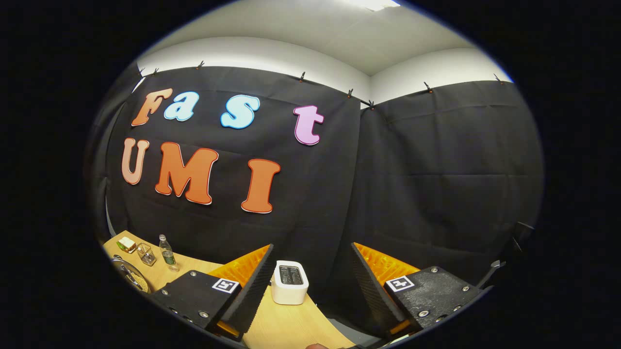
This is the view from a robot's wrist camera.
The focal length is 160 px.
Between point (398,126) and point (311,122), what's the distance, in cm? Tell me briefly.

Around 44.9 centimeters, point to point.

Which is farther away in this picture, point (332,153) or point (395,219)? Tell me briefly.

Point (332,153), by depth.

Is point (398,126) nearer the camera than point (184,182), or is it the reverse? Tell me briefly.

Pretty sure it's point (184,182).

